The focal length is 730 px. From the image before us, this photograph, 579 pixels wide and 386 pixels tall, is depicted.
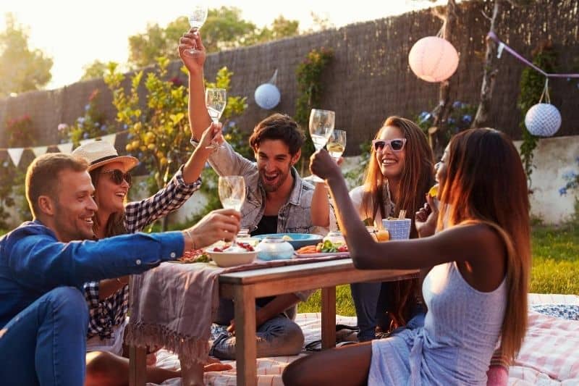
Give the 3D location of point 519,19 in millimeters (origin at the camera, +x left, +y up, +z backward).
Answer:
(-2776, 2098, -8836)

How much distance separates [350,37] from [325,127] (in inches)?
301

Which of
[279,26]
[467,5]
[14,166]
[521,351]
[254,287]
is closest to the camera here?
[254,287]

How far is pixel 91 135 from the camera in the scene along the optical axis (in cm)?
1343

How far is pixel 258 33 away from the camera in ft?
104

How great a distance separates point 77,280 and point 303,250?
0.95 meters

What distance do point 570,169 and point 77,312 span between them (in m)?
7.22

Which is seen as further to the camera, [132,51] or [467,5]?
[132,51]

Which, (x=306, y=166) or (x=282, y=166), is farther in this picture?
(x=306, y=166)

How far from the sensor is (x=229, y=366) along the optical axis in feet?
13.0

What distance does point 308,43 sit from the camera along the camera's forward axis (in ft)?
35.5

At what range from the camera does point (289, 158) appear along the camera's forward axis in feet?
14.2

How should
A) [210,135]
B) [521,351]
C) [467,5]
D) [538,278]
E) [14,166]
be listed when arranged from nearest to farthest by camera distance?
[210,135] → [521,351] → [538,278] → [467,5] → [14,166]

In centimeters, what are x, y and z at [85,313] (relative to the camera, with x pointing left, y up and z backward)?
(72, -43, -258)

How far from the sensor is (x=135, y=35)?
1257 inches

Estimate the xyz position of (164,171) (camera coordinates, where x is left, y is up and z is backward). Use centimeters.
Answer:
(191, 33, -1119)

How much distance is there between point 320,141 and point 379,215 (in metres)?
1.25

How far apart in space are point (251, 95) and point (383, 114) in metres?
2.49

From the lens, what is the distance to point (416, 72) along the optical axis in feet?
29.0

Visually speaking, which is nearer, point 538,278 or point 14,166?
point 538,278

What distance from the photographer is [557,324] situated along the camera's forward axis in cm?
471

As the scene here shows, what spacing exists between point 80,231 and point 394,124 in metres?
2.01

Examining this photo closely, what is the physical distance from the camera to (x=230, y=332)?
13.0ft
